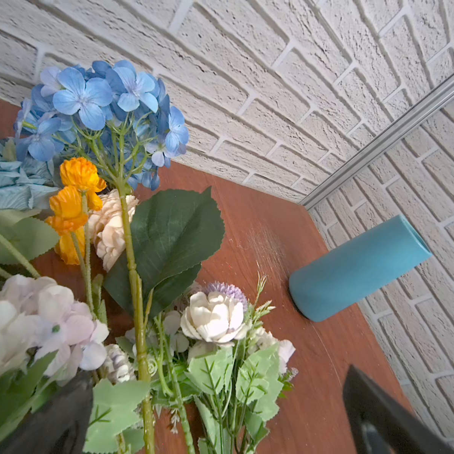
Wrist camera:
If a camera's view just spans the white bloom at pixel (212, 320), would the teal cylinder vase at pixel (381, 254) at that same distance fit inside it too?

no

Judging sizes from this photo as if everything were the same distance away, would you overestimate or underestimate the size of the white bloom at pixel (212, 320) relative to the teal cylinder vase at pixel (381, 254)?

overestimate

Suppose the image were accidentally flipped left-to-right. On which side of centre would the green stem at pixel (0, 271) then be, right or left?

right

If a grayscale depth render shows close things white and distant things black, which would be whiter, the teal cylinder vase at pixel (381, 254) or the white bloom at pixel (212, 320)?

the white bloom

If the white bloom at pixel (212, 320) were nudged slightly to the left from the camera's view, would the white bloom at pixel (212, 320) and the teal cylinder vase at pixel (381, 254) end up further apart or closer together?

further apart

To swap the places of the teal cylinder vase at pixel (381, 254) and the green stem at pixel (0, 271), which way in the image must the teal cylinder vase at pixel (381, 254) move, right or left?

left

